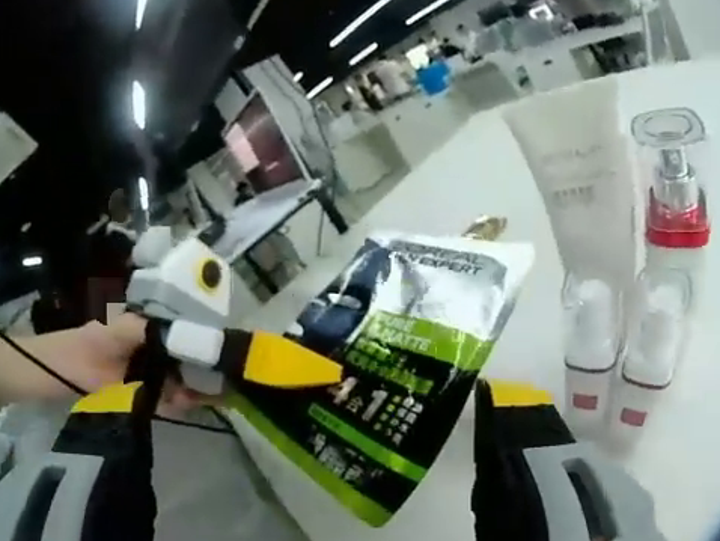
- the white tube seen at (576, 171) distance from lens (centimeters): 11.8
- distance camera to the spot at pixel (295, 306) (centimeters): 54.3
- camera-nearest of the spot at pixel (292, 55) and the spot at pixel (348, 243): spot at pixel (348, 243)
- the spot at pixel (180, 296) range from camera (centimeters): 20.1
- distance from camera to the spot at pixel (235, 369) (centimeters): 15.3
